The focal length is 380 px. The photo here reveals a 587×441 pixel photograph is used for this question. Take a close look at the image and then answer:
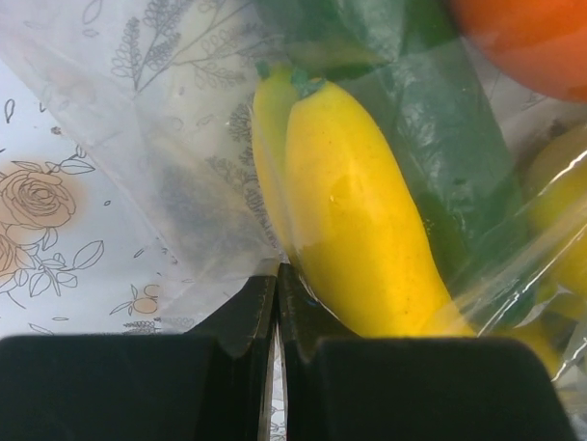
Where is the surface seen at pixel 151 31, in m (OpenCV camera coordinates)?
(-0.043, -0.058, 0.114)

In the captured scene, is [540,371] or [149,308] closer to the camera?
[540,371]

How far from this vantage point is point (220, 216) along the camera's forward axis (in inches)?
6.05

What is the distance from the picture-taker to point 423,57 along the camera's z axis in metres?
0.102

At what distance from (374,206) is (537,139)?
9.0 cm

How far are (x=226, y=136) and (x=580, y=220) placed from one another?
0.405 ft

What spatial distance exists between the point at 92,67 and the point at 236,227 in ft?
0.252

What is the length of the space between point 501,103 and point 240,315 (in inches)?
4.66

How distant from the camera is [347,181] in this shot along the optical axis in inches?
3.72

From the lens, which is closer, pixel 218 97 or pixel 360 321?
pixel 360 321

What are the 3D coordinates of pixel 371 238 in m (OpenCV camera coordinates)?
(0.020, 0.005, 0.098)

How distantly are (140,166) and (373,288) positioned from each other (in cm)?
9.4

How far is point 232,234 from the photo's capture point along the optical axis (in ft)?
0.523

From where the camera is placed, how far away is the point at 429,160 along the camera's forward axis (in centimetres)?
10.9

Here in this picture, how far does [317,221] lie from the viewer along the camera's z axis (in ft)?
0.332

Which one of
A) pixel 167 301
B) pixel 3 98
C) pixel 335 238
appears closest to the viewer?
pixel 335 238

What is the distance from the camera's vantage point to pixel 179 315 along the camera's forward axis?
7.24 inches

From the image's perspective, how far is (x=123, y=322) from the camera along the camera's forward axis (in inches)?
7.23

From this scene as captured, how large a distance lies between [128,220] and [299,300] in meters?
0.088

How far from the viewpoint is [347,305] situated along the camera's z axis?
10.5cm

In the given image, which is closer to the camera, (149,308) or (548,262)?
(548,262)

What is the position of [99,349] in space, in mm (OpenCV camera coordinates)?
(-16, 11, 31)

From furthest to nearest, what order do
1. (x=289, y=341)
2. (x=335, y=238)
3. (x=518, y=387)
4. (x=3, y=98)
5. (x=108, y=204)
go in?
(x=108, y=204), (x=3, y=98), (x=335, y=238), (x=289, y=341), (x=518, y=387)
